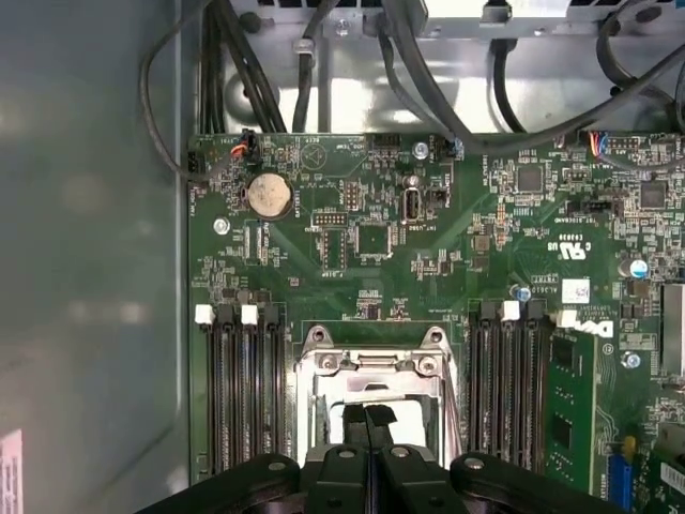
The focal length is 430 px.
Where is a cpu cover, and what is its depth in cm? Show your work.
Position in the image: (368, 364)
Opposite edges: (294, 395), (456, 396)
Size in the image = sqrt((456 - 294)^2 + (396 - 395)^2) = 162 px
True size: about 7.6 cm
Distance from the camera = focal length * true size / size in the image = 430 * 7.6 / 162 = 20.2 cm
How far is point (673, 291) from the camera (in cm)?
19.2
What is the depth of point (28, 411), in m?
0.106
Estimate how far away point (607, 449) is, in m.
0.201
